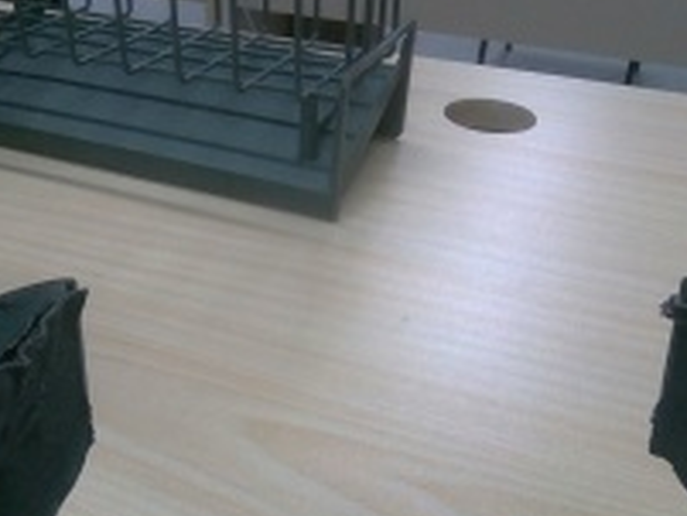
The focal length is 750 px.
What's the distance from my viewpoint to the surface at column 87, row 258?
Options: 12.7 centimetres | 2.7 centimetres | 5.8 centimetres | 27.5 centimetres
27.5 centimetres
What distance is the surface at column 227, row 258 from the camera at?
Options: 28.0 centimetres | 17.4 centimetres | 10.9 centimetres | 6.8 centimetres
28.0 centimetres
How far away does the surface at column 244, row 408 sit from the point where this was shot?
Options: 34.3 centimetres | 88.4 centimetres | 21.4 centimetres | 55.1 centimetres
21.4 centimetres
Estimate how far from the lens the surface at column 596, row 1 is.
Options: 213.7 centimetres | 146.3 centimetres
146.3 centimetres
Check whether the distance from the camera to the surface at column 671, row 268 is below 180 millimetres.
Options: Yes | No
No
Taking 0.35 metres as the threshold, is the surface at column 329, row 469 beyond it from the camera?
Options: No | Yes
No
